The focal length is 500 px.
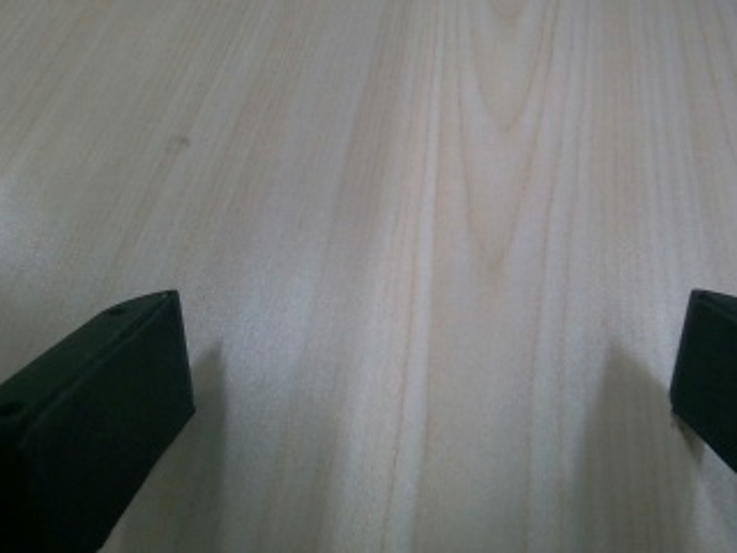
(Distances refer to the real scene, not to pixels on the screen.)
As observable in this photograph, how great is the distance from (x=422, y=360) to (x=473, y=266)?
0.025m

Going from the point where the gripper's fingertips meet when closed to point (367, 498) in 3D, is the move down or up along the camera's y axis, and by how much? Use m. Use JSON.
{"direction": "down", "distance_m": 0.033}

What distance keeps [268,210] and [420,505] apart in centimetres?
7.1

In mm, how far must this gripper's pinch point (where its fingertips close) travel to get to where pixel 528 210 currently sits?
34

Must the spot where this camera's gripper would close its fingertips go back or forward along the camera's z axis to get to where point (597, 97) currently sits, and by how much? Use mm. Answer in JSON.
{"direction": "forward", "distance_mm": 18}

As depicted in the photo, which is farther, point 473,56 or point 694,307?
point 473,56

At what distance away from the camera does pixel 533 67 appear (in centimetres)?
13.6

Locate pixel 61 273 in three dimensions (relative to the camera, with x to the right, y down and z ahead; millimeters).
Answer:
(-68, -1, 112)

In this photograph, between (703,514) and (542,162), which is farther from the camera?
(542,162)

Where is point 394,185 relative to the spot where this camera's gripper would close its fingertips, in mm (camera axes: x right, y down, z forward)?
(-6, -29, 7)

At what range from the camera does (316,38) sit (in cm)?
14.3

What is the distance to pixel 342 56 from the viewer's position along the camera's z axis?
14.0 centimetres

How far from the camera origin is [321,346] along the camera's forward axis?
0.338ft

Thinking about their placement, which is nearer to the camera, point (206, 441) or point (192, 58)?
point (206, 441)

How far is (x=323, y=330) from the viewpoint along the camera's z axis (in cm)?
10.5

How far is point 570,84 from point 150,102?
11.3 cm

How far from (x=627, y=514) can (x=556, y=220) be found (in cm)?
6.2

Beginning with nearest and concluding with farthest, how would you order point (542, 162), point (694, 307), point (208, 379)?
point (694, 307), point (208, 379), point (542, 162)

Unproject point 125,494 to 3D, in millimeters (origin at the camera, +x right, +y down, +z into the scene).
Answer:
(-33, 30, 69)

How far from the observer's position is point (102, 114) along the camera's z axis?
13.2 cm

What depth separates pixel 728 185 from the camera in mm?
118

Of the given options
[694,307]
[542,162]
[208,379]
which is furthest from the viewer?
[542,162]

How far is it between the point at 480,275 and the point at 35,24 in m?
0.148

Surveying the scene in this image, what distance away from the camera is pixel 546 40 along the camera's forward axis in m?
0.141

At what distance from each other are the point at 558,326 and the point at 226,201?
0.263ft

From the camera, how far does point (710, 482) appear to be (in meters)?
0.090

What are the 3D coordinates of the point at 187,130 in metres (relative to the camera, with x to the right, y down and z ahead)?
(-0.046, -0.038, 0.129)
